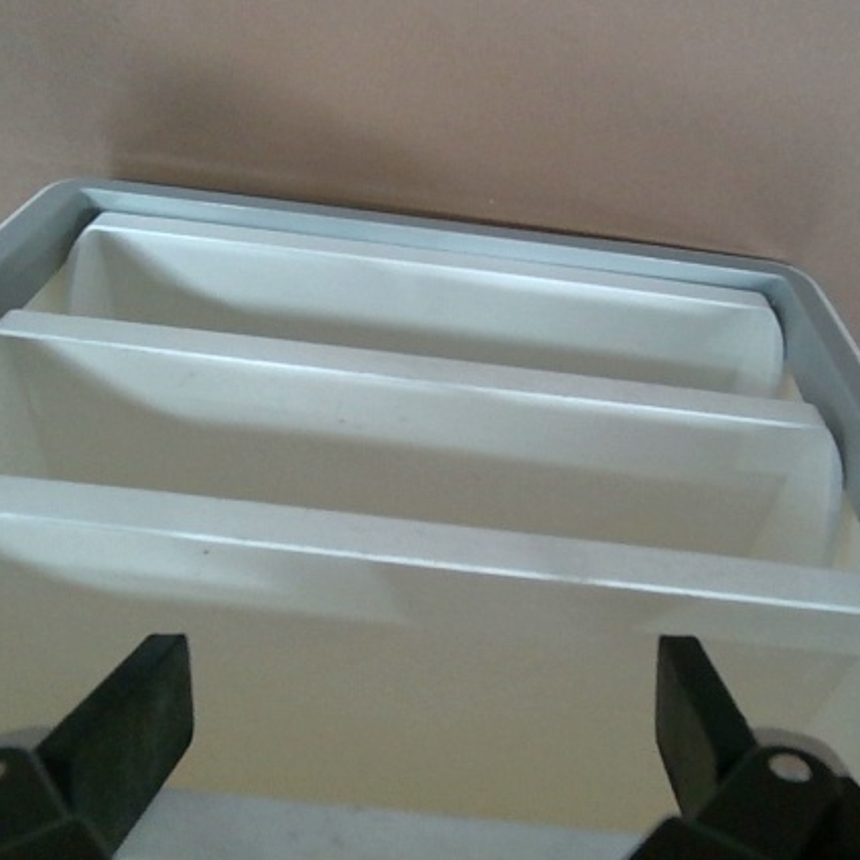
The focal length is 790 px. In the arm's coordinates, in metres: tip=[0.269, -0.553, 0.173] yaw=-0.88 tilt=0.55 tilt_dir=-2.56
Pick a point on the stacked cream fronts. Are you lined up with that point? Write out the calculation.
Stacked cream fronts: pixel (406, 443)
Spot straight below the gripper: (435, 591)
Gap right in the picture: about -0.016 m
Gap up in the picture: about -0.015 m, ignoring height (the point only appears above the landing spot because of the viewpoint)
Picture right, in the arm's axes = (cos(yaw), sin(yaw)) = (cos(-0.88), sin(-0.88)) = (0.637, -0.771)
Picture up, in the arm's axes = (-sin(yaw), cos(yaw)) = (0.771, 0.637)
Move = gap right * picture right + gap up * picture up = -0.016 * (0.637, -0.771) + (-0.015) * (0.771, 0.637) = (-0.022, 0.003) m
Goal = tip + move = (0.269, -0.553) + (-0.022, 0.003) = (0.247, -0.550) m
Length of the move = sqrt((-0.022)^2 + 0.003^2) = 0.022 m
Lined up (within 0.02 m)? 0.022 >= 0.02, so no
